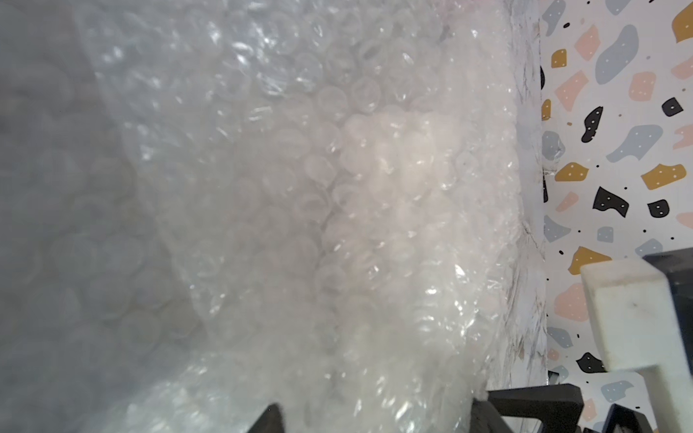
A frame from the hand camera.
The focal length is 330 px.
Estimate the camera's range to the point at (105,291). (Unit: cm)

about 10.1cm

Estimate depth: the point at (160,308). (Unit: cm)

about 11.1cm

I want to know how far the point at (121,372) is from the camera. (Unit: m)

about 0.104m

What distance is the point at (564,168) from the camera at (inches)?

about 17.1in

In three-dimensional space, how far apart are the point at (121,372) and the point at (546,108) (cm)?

about 51.4cm

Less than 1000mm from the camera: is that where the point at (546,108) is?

yep

